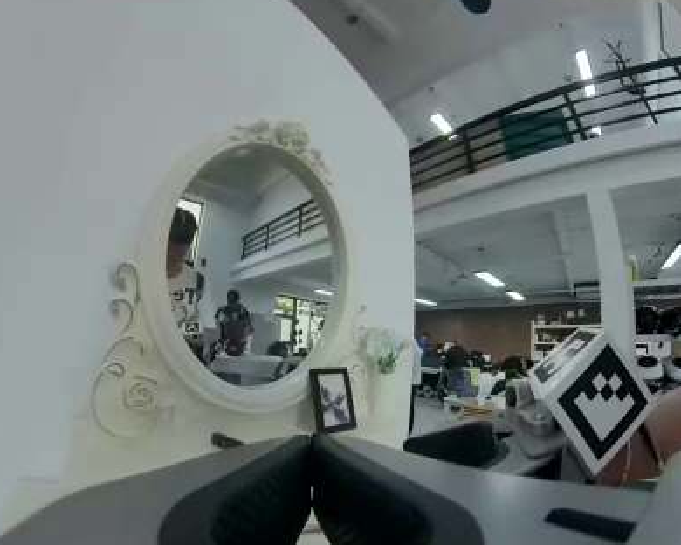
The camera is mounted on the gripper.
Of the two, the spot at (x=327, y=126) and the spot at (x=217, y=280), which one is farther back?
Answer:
Probably the spot at (x=327, y=126).
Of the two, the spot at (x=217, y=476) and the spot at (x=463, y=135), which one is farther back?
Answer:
Probably the spot at (x=463, y=135).
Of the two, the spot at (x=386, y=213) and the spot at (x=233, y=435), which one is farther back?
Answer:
Probably the spot at (x=386, y=213).
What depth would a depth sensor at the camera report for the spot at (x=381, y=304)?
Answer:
Estimated at 872 millimeters.
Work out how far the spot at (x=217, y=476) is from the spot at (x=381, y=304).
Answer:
About 830 millimeters, straight-line.
